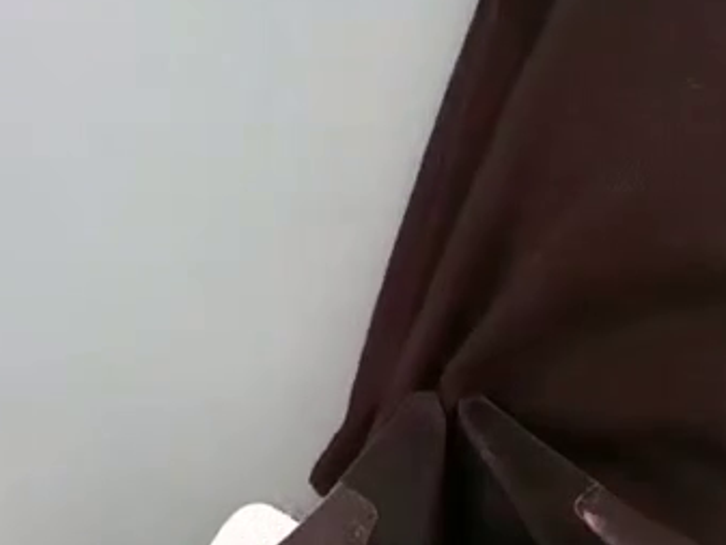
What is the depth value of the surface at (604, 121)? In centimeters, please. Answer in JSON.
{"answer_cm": 12.9}
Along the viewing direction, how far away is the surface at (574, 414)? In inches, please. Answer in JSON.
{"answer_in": 4.6}
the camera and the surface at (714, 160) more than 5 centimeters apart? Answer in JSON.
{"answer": true}
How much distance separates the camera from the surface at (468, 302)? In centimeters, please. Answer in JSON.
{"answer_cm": 12.6}
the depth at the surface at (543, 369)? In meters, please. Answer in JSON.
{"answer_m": 0.120}
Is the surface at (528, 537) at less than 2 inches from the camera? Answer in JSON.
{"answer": false}
